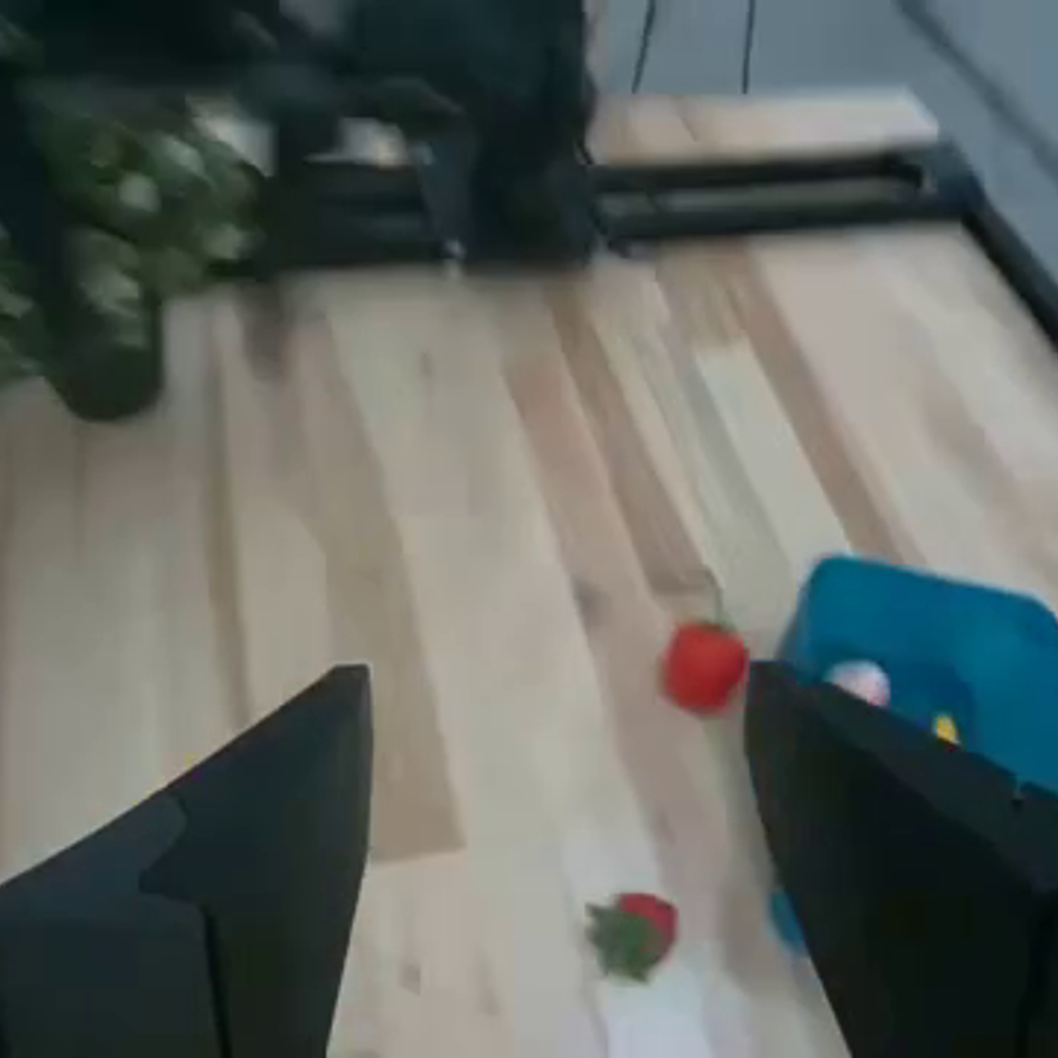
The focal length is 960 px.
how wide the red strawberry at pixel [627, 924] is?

1.5in

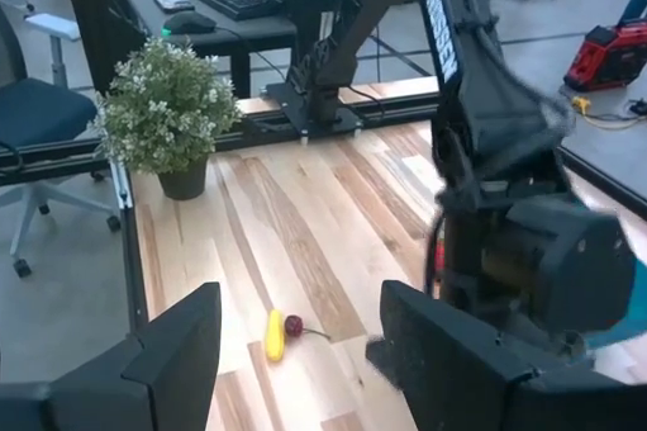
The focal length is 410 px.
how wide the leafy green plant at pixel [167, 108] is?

6.8in

